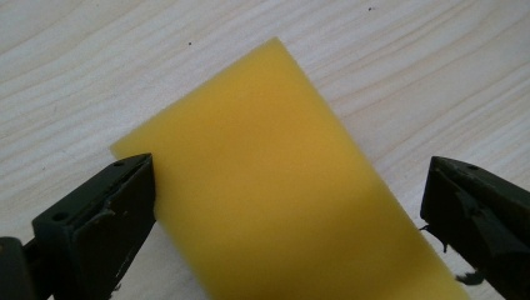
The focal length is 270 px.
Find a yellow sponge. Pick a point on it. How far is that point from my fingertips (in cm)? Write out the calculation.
Where the fingertips would meet: pixel (288, 168), depth ≈ 11.4 cm
Yellow sponge: pixel (288, 225), depth ≈ 9.5 cm
Ahead = object depth - fingertip depth = 9.5 - 11.4 = -1.9 cm
Right of the fingertips ≈ -0.2 cm
Down from the fingertips ≈ 1.9 cm
Distance = sqrt(ahead^2 + right^2 + down^2) = sqrt((-1.9)^2 + (-0.2)^2 + 1.9^2) = 2.7 cm
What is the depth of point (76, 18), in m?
0.128
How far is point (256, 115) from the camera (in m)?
0.106
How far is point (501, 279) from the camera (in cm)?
6.1
